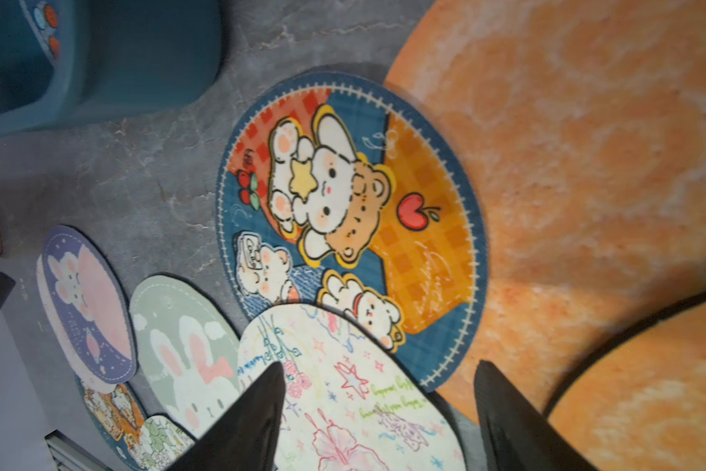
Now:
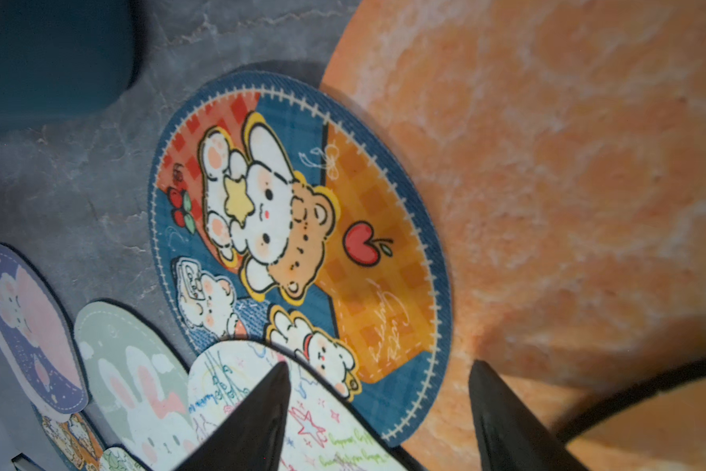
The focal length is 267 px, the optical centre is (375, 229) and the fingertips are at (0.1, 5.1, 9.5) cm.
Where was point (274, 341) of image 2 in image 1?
[325, 303]
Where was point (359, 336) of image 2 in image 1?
[406, 291]
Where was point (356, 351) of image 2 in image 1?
[402, 305]
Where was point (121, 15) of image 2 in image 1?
[214, 26]
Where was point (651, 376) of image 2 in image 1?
[652, 313]
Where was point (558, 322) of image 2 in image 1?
[578, 273]
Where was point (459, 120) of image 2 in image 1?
[500, 109]
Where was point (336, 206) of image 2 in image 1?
[393, 181]
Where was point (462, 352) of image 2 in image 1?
[495, 303]
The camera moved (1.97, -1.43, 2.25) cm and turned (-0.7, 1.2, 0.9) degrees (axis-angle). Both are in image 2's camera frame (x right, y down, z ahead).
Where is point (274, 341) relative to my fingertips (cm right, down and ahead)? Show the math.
Same point in image 1: (325, 303)
Lens distortion: small
Corrected for the turn = (325, 303) rotated by (0.7, -1.2, -0.9) degrees = (321, 301)
Parallax in x = 321 - 274 = 47 px
Pixels from centre = 321 - 375 = -54 px
Depth = (focal length · move right - pixels from centre · move ahead) / parallax = (267 · 1.97 - (-54) · 2.25) / 47 = (525.99 - (-121.5)) / 47 = 647.49 / 47 = 13.8 cm
Right of the camera ≈ -5.2 cm
Down from the camera ≈ 5.4 cm
Offset = (right, down, depth) - fingertips = (-5.2, 5.4, 13.8) - (0.1, 5.1, 9.5) = (-5.3, 0.3, 4.3) cm
Between the fingers? no
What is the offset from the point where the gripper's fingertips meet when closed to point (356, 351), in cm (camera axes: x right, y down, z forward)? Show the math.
Same point in image 1: (402, 305)
Lens distortion: small
Corrected for the turn = (402, 305) rotated by (0.7, -1.2, -0.9) degrees = (397, 301)
Parallax in y = 301 - 351 = -50 px
Pixels from centre = 301 - 229 = 72 px
Depth = (focal length · move down - pixels from centre · move ahead) / parallax = (267 · (-1.43) - 72 · 2.25) / (-50) = (-381.81 - 162) / (-50) = -543.81 / (-50) = 10.9 cm
Right of the camera ≈ -0.8 cm
Down from the camera ≈ 4.6 cm
Offset = (right, down, depth) - fingertips = (-0.8, 4.6, 10.9) - (0.1, 5.1, 9.5) = (-0.9, -0.5, 1.4) cm
Between the fingers? maybe
